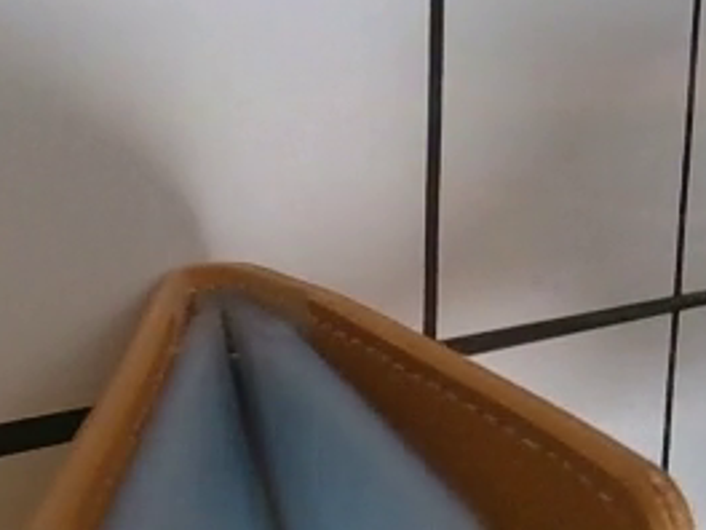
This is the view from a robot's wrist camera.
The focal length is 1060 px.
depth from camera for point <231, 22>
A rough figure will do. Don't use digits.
Fifteen centimetres

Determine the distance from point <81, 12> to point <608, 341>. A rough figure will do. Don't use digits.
Fifteen centimetres

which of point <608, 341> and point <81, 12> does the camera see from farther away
Point <608, 341>

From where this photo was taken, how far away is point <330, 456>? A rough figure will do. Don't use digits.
Twelve centimetres

